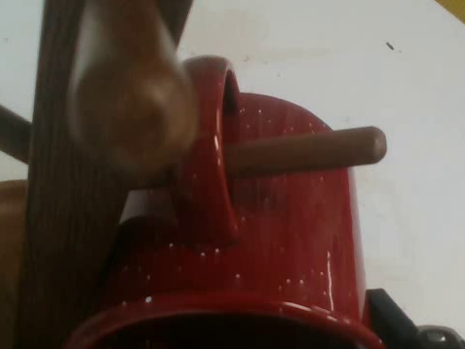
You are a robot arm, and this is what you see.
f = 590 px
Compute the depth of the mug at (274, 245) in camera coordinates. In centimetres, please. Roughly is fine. The camera is 14 centimetres from the mug at (274, 245).
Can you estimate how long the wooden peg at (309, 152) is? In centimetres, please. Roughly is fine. Maybe 4 centimetres.
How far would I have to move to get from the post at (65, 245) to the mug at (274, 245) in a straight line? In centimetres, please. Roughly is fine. Around 6 centimetres.
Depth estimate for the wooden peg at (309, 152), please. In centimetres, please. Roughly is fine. Close to 14 centimetres.
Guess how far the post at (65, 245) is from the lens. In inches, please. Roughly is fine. Depth: 6 inches.
